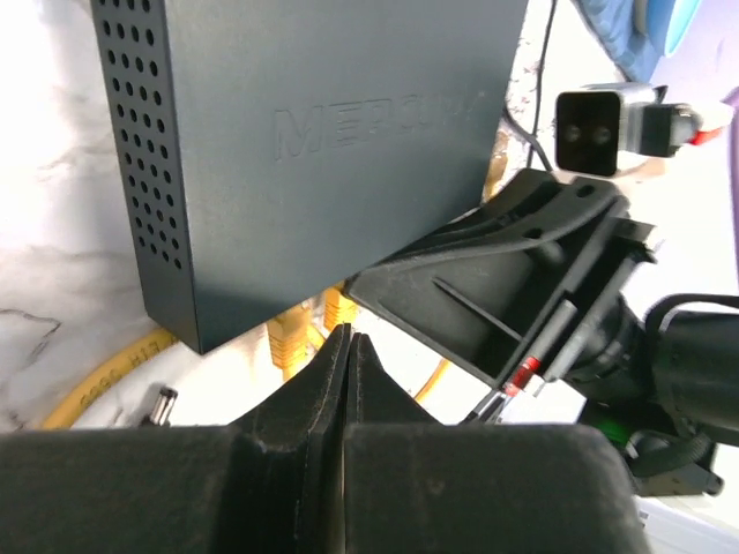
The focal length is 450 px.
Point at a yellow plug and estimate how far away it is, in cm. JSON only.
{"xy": [289, 328], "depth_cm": 14.8}
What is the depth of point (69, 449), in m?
0.033
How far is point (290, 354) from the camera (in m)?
0.155
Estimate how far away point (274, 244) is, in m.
0.112
